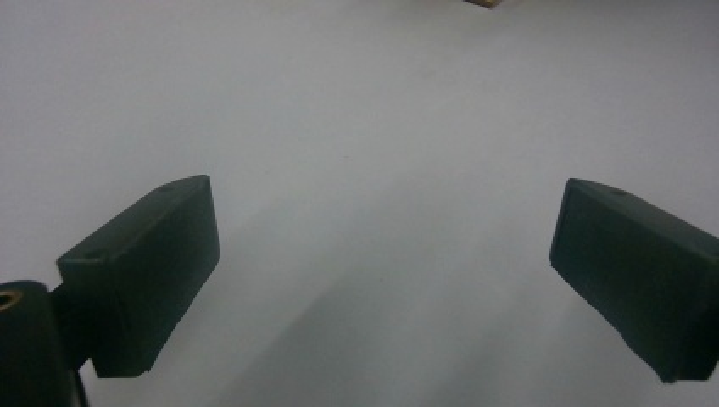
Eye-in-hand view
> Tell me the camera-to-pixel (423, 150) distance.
167 mm
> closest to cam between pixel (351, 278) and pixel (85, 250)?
pixel (85, 250)
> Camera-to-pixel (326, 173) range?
162 mm
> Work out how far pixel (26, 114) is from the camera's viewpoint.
196 mm
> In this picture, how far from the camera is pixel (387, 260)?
139 mm
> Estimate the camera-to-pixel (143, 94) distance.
200 mm
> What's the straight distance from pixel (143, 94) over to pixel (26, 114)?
62 mm
